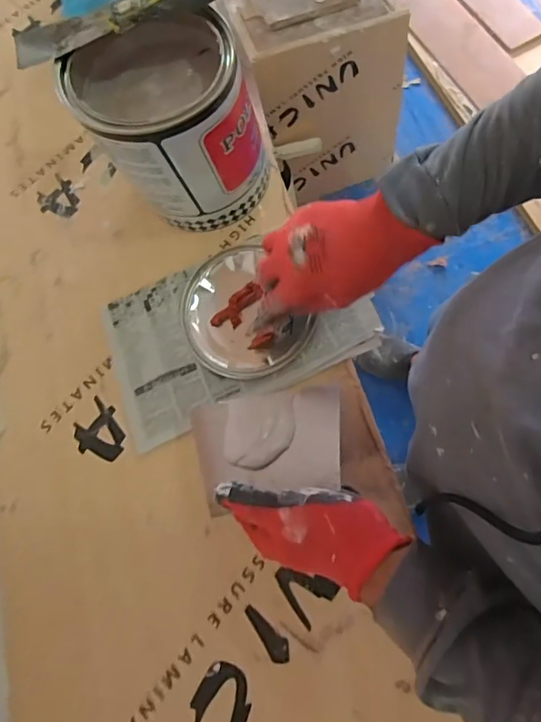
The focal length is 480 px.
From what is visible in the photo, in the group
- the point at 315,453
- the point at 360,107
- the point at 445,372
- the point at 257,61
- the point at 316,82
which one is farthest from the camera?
the point at 360,107

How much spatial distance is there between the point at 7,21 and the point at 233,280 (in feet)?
1.859

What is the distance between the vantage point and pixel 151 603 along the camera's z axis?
21.56 inches

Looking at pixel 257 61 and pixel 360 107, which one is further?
pixel 360 107

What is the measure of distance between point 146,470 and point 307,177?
1104 mm

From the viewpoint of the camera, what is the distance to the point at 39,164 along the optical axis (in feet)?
2.127

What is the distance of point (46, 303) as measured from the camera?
1.987 feet

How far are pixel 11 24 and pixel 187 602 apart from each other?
2.663 feet

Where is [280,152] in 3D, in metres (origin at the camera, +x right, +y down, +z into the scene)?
(0.030, -0.558, 1.174)

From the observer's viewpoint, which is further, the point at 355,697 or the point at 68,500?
the point at 68,500

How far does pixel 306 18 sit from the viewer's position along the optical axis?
0.885 meters

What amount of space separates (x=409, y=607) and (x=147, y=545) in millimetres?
279

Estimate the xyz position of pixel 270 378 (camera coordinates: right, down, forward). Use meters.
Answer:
(0.006, 0.007, 0.551)

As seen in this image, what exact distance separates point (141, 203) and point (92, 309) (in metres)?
0.144

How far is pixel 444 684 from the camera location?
0.372 meters

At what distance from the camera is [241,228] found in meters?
0.587

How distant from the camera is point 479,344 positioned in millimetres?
297

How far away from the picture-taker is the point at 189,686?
1.740 ft

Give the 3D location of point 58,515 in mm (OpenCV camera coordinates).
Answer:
(-204, 137, 580)

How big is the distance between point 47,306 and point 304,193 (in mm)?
1042

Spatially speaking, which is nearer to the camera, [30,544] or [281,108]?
[30,544]

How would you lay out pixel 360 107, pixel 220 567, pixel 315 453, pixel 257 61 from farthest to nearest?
pixel 360 107
pixel 257 61
pixel 220 567
pixel 315 453

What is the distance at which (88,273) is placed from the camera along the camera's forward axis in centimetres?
60.8
